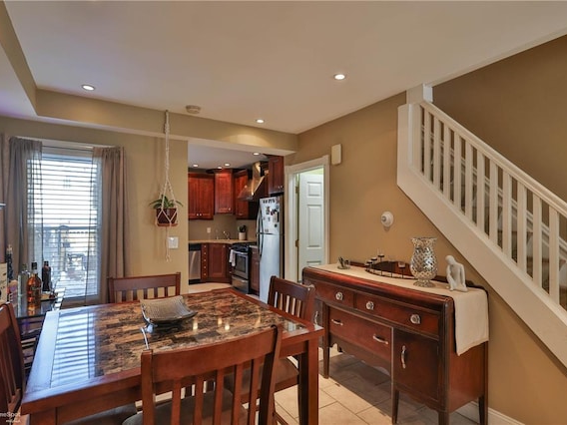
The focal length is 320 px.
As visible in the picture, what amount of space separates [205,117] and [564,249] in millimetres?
3350

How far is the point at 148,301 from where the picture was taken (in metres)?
1.92

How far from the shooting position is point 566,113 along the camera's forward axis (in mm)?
2176

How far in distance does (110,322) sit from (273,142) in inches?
114

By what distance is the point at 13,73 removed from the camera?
198cm

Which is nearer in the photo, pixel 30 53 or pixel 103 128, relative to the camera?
pixel 30 53

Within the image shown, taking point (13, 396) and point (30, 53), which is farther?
point (30, 53)

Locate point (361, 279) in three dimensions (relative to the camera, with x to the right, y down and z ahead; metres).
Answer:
(0.62, 0.54, 2.52)

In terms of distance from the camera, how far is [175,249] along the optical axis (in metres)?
3.56

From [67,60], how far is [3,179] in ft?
3.99

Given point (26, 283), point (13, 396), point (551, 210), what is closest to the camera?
point (13, 396)

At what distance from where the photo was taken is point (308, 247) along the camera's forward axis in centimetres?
446

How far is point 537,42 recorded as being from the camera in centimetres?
196

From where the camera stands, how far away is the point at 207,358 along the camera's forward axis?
3.45 feet

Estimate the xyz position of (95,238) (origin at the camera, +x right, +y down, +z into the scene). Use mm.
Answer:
(-1840, 259, 3199)

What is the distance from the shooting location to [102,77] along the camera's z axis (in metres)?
2.53

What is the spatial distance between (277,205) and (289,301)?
275cm

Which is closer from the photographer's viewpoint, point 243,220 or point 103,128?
point 103,128

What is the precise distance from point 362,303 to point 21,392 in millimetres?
2042

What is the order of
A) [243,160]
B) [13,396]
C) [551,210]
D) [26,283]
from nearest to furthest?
[13,396] < [551,210] < [26,283] < [243,160]

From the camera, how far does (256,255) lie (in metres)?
5.57

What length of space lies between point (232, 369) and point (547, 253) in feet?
7.94

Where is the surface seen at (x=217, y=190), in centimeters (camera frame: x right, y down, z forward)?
(-144, -49, 705)
